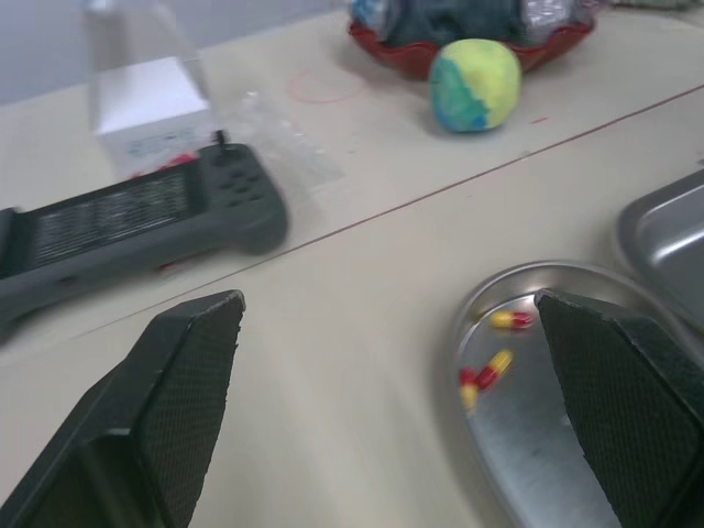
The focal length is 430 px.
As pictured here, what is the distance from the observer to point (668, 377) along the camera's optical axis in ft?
0.202

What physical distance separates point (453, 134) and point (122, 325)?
27.6 centimetres

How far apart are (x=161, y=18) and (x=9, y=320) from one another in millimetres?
260

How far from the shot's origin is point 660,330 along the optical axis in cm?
7.0

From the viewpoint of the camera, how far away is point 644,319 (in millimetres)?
72

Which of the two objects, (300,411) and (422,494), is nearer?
(422,494)

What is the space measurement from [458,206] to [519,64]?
0.548 feet

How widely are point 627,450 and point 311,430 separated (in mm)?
149

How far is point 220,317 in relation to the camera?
0.278 ft

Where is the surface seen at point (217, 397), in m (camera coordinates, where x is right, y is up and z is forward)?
(-0.027, -0.025, 0.084)

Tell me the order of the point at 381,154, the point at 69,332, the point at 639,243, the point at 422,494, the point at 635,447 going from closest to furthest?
the point at 635,447 < the point at 422,494 < the point at 639,243 < the point at 69,332 < the point at 381,154

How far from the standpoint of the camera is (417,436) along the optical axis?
18.9cm

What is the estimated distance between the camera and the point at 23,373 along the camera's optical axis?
0.242 m

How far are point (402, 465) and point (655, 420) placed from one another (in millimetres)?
135

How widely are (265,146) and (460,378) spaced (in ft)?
0.710

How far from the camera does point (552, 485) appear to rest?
17.3cm

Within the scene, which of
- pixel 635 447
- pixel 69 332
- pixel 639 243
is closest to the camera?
pixel 635 447

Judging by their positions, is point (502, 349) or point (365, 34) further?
point (365, 34)

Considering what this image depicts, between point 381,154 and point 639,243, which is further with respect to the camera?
point 381,154

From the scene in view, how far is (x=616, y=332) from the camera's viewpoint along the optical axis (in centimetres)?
7.1

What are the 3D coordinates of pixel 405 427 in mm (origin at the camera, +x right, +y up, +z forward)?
(23, -71, 192)

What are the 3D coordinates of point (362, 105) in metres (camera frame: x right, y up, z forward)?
(0.008, 0.153, 0.402)

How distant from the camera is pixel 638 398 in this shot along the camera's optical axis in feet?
0.219
